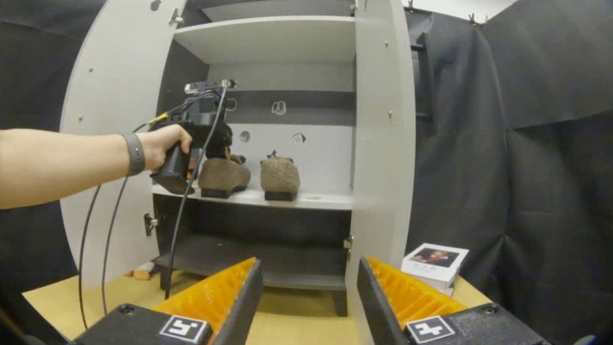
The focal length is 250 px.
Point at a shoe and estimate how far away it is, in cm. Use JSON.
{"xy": [280, 175], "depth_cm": 43.3}
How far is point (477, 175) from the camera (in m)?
0.93
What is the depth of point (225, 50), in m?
0.64
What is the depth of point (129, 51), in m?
0.35
